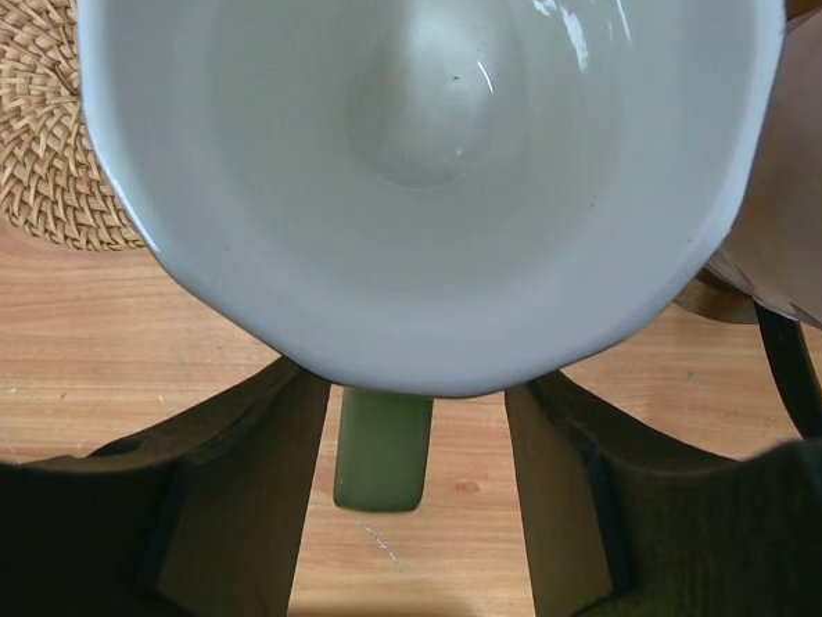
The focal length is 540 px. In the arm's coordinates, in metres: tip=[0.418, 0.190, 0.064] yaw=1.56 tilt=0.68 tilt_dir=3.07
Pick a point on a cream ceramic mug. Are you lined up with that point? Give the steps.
Cream ceramic mug: pixel (806, 248)
Where the gripper would land if lowered vertically: (415, 312)
Gap right in the picture ≈ 0.079 m
Gap up in the picture ≈ 0.034 m
Picture right, in the arm's axes = (cos(yaw), sin(yaw)) = (cos(1.56), sin(1.56)) = (0.011, 1.000)
Picture up, in the arm's axes = (-sin(yaw), cos(yaw)) = (-1.000, 0.011)
Move = gap right × picture right + gap up × picture up = 0.079 × (0.011, 1.000) + 0.034 × (-1.000, 0.011) = (-0.033, 0.079) m
New position = tip + move = (0.418, 0.190) + (-0.033, 0.079) = (0.385, 0.269) m
Length of the move = √((-0.033)² + 0.079²) = 0.086 m
Lined up (within 0.02 m)? 0.086 ≥ 0.02, so no
